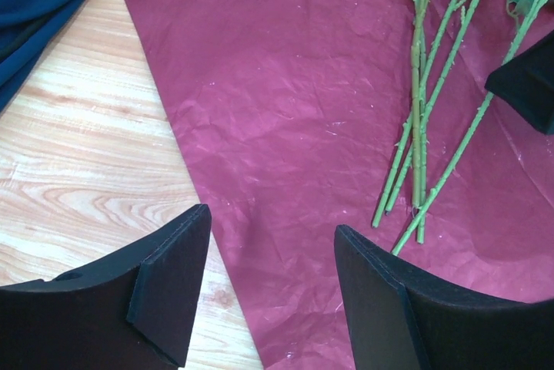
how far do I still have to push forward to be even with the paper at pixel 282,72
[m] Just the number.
0.186
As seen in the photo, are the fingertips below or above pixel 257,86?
below
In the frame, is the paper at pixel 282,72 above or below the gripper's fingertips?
above
